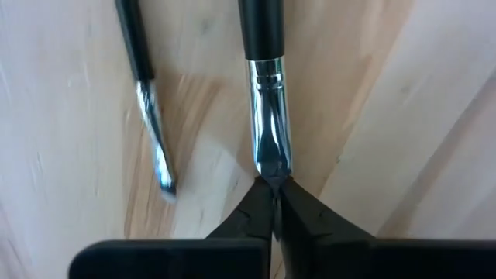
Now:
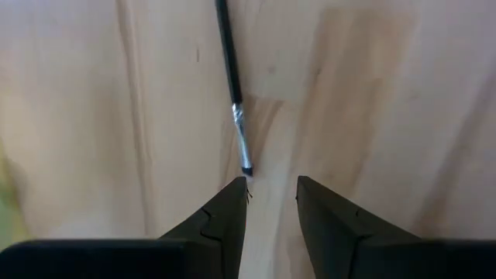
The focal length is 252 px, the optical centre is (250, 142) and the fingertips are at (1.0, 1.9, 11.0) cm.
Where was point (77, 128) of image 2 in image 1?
out of view
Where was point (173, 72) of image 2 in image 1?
out of view
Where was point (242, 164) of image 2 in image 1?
[159, 180]
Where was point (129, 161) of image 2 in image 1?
out of view
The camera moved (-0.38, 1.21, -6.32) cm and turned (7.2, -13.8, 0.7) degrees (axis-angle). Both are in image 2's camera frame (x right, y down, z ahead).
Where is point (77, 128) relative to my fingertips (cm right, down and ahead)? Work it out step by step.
Same point in image 1: out of view, so can't triangulate
Depth by eye ≈ 16.4 cm
Right of the camera = (x - centre x) * depth / focal length = (77 - 250) * 16.4 / 252 = -11.3 cm
Down from the camera = (y - centre y) * depth / focal length = (128 - 142) * 16.4 / 252 = -0.9 cm
Offset = (right, down, depth) - fingertips = (-11.3, -0.9, 16.4) - (1.0, 1.9, 11.0) = (-12.3, -2.8, 5.4) cm
Between the fingers? no
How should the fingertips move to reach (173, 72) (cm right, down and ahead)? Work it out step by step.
Same point in image 1: out of view, so can't triangulate
Depth by eye ≈ 14.1 cm
Right of the camera = (x - centre x) * depth / focal length = (173 - 250) * 14.1 / 252 = -4.3 cm
Down from the camera = (y - centre y) * depth / focal length = (72 - 142) * 14.1 / 252 = -3.9 cm
Offset = (right, down, depth) - fingertips = (-4.3, -3.9, 14.1) - (1.0, 1.9, 11.0) = (-5.3, -5.8, 3.1) cm
Between the fingers? no
